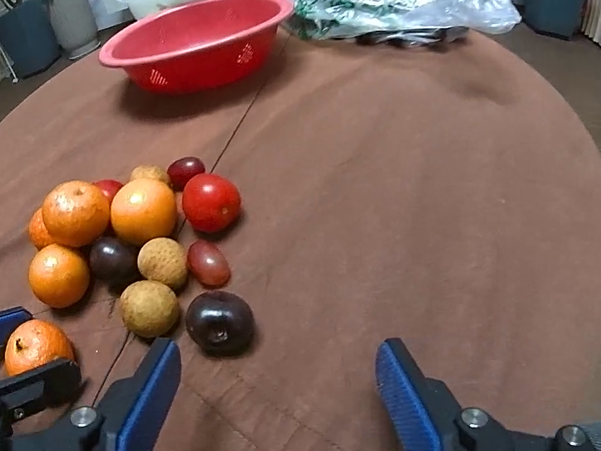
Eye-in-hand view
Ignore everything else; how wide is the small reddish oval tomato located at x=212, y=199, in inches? 1.2 inches
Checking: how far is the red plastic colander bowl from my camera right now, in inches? 10.2 inches
